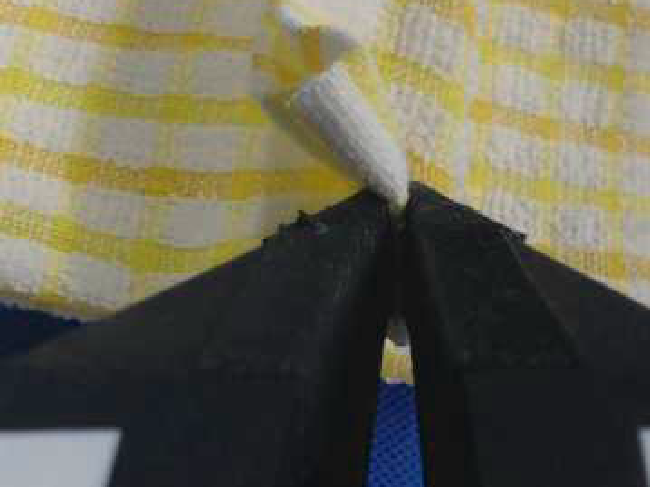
What's the z-distance of the surface at x=592, y=46 from the camera?

8.5 in.

Find the distance between the surface at x=630, y=149 and the camera.

8.2 in.

Which is at less depth: the towel at x=353, y=118 or the surface at x=587, y=124?

The towel at x=353, y=118.

Estimate how far from the lens the surface at x=138, y=194 is.

7.6 in.

Depth of the surface at x=189, y=339 from the viewer?

3.9 in.

Estimate the real-world distance between the towel at x=353, y=118 and the surface at x=138, y=194.

2.5 in.

